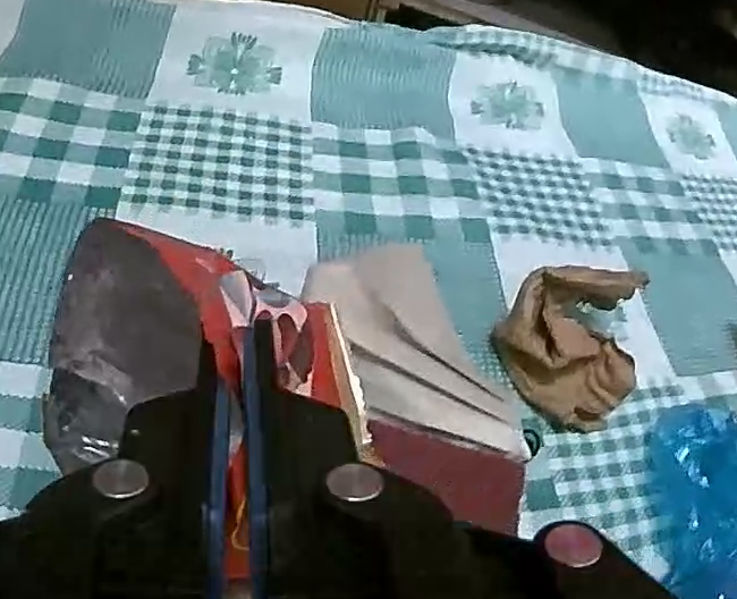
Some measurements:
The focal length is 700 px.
> Please report the distance between the lens and the spot at (617,23).
A) 0.48m
B) 0.94m
B)
> What distance separates the spot at (480,512) from the camera?
A) 0.14m
B) 0.10m
C) 0.20m
D) 0.28m
C)
> how far the spot at (721,570) from the spot at (480,512)
A) 0.15m
B) 0.25m
C) 0.09m
C)
> between the spot at (50,3) and the spot at (606,490) which is further from camera
A) the spot at (50,3)
B) the spot at (606,490)
A)
> Which is more close to camera, the spot at (573,444) or the spot at (166,47)?
A) the spot at (573,444)
B) the spot at (166,47)
A)
